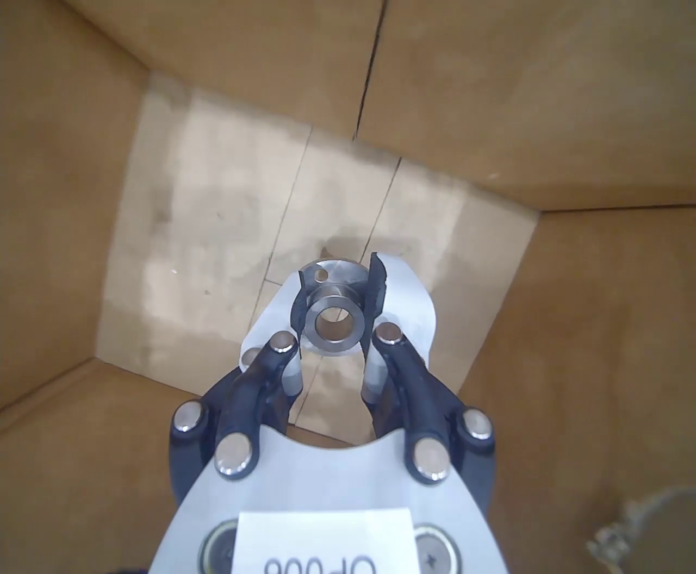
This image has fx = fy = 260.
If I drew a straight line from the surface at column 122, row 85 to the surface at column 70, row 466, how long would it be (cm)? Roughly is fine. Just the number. 22
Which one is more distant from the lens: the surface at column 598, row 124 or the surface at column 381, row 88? surface at column 381, row 88
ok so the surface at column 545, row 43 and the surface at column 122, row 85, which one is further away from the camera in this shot surface at column 122, row 85
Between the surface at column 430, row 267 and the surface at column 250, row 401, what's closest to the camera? surface at column 250, row 401
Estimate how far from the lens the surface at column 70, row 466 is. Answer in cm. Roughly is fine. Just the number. 13
